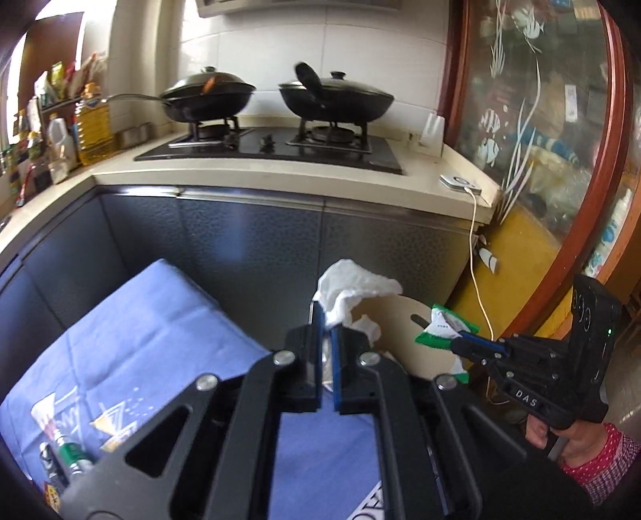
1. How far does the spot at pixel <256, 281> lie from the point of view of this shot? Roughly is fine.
Roughly 674 millimeters.
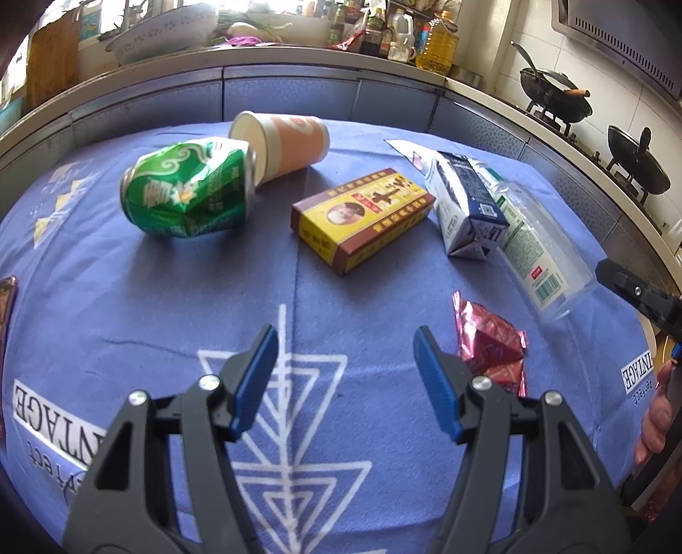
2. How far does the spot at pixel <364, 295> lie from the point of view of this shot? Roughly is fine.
Roughly 175 millimeters.
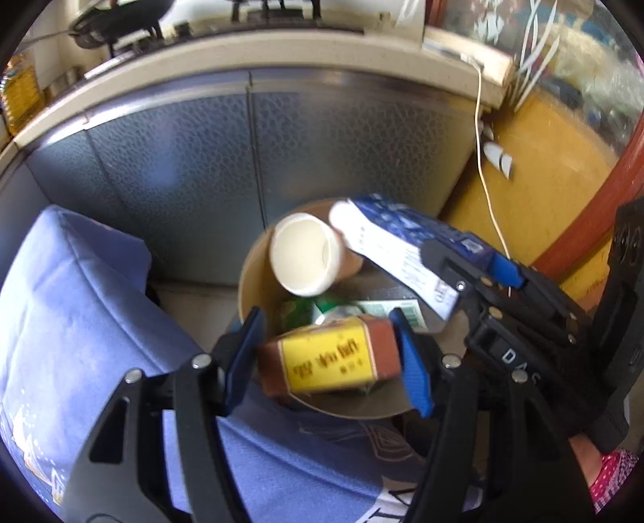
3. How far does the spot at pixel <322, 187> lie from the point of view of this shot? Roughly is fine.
Roughly 443 millimeters.
